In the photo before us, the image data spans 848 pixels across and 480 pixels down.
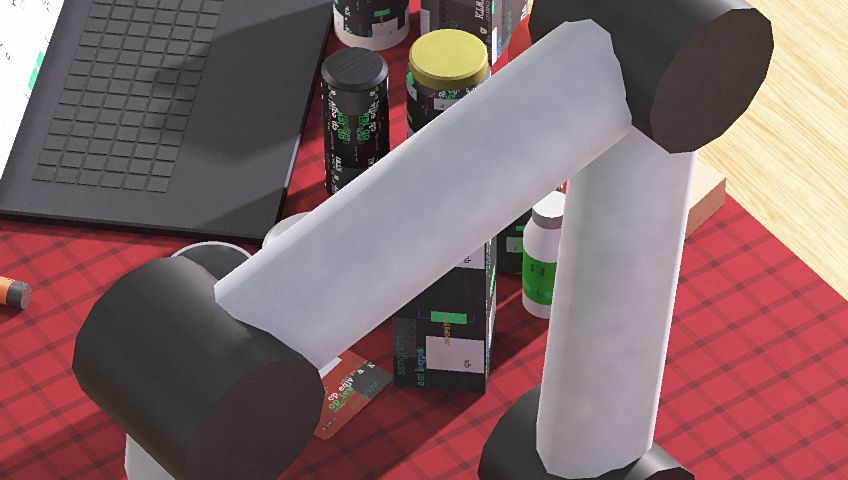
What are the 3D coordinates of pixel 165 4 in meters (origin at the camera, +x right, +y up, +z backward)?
(-0.224, 0.204, -2.938)

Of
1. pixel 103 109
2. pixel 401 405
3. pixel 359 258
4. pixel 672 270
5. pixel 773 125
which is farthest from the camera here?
pixel 773 125

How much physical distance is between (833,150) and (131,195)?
1.404 metres

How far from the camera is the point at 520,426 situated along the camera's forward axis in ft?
7.838

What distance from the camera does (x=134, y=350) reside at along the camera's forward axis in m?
2.035

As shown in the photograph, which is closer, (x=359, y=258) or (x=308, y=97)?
(x=359, y=258)

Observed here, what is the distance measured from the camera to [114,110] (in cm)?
284.1

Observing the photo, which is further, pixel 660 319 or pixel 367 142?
pixel 367 142

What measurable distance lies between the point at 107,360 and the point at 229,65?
0.863 m

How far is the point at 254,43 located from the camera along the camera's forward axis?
9.519ft

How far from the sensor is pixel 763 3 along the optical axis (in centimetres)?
416.5

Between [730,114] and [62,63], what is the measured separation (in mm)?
885

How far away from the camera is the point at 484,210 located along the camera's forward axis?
82.16 inches

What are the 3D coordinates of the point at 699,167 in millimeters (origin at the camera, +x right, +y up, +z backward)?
(223, 59, -2754)

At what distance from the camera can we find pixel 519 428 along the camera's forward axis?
238.8 centimetres

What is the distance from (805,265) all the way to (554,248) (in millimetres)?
224

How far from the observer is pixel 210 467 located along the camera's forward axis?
2028mm
